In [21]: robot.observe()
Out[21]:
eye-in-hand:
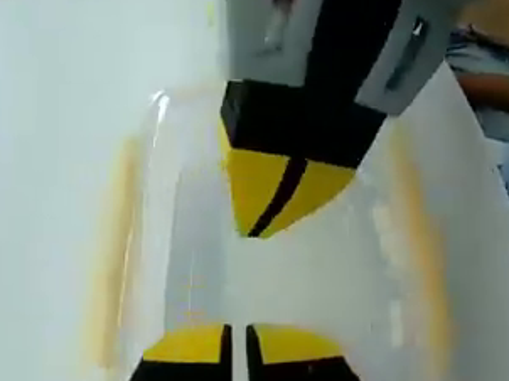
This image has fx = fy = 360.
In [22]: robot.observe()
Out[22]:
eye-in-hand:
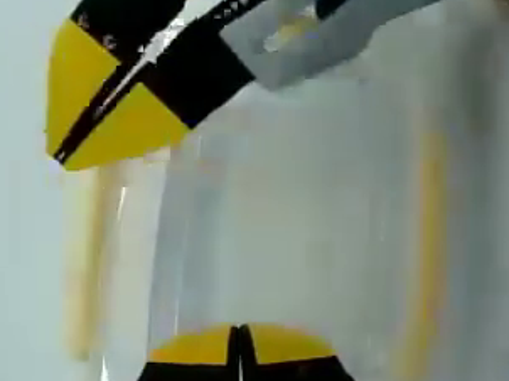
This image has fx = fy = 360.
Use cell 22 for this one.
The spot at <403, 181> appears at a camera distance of 21.0 centimetres.
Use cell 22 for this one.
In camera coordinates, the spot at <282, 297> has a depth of 20.2 centimetres.
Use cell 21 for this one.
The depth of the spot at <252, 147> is 10.8 centimetres.
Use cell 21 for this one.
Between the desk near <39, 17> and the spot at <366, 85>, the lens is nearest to the spot at <366, 85>.
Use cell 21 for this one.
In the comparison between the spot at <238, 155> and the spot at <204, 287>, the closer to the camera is the spot at <238, 155>.
